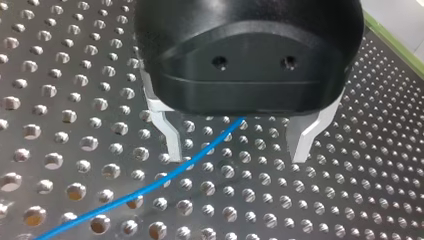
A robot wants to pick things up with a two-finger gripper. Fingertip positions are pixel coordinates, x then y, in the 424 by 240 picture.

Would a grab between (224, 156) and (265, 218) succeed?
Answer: No

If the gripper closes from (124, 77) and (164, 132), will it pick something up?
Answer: No

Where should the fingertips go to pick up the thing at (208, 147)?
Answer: [[161, 157], [189, 195]]

